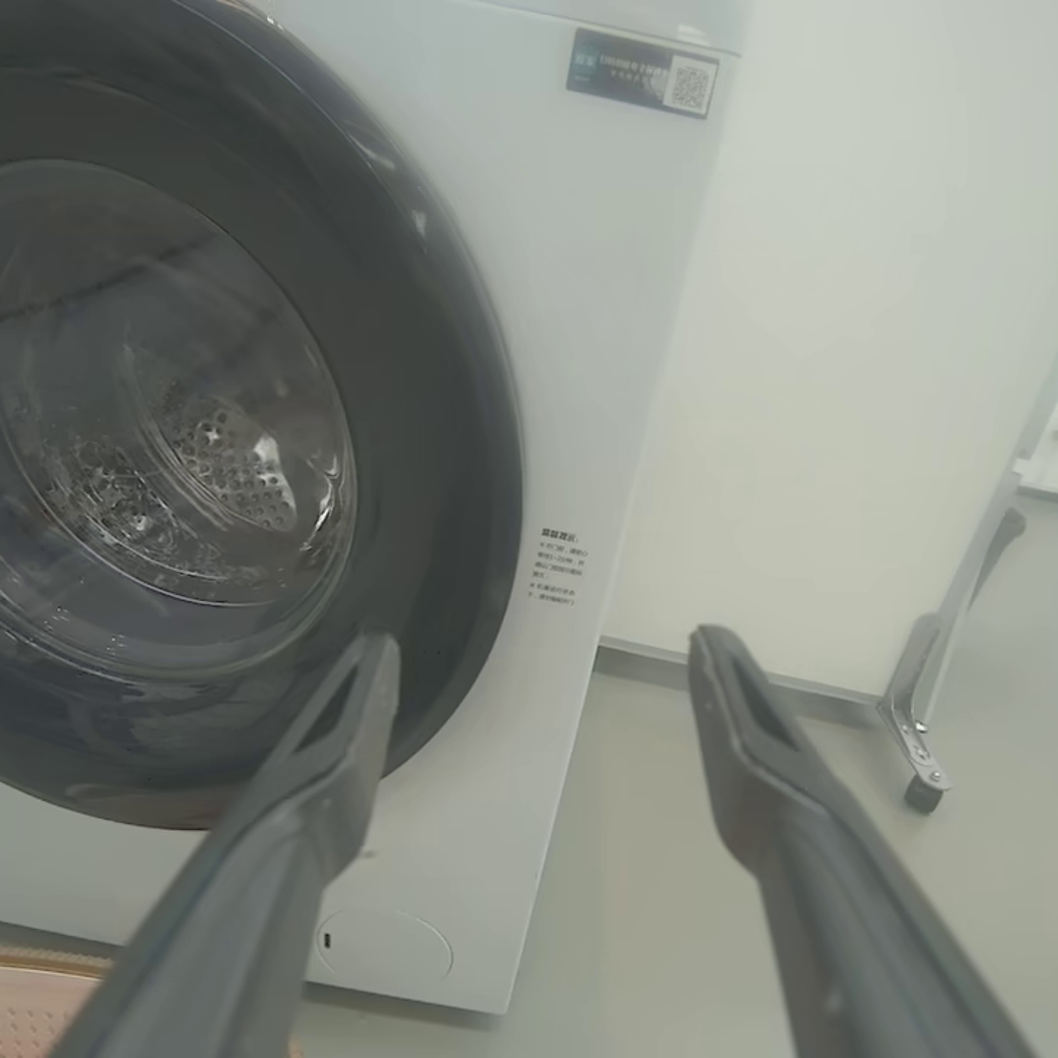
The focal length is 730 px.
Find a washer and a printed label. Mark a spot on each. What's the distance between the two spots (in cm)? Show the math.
Washer: pixel (157, 288), depth ≈ 38.5 cm
Printed label: pixel (634, 71), depth ≈ 30.0 cm
Offset across the image ≈ 25.0 cm
Depth offset = 38.5 - 30.0 = 8.5 cm
Total distance = √(offset across the image² + depth offset²) = √(25.0² + 8.5²) = 26.4 cm
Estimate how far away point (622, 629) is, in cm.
105.7
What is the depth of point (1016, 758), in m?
1.044
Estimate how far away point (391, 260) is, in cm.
30.4
